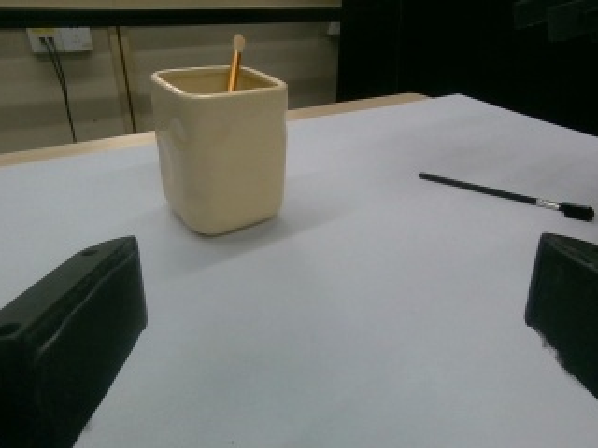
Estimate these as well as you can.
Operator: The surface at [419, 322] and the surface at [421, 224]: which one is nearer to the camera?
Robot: the surface at [419, 322]
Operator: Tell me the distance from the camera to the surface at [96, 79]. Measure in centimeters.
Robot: 133.5 centimetres
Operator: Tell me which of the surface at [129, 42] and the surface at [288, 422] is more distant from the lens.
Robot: the surface at [129, 42]
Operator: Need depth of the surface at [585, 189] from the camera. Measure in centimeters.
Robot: 42.5 centimetres
